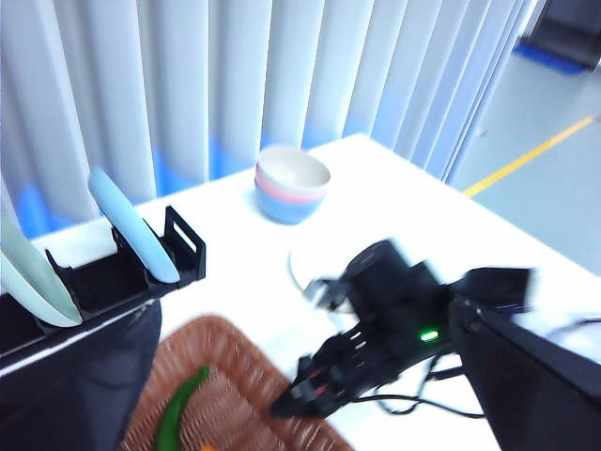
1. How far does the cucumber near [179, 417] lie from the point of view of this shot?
Its depth is about 3.3 inches.
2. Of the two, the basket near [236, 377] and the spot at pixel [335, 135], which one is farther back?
The spot at pixel [335, 135] sits farther back.
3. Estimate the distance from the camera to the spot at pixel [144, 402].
About 2.8 inches from the camera.
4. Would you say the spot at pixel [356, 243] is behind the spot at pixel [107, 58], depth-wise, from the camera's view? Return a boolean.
True
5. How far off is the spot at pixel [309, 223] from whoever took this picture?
That's 35.9 inches.
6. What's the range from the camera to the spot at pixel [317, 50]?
Roughly 39.3 inches from the viewpoint.
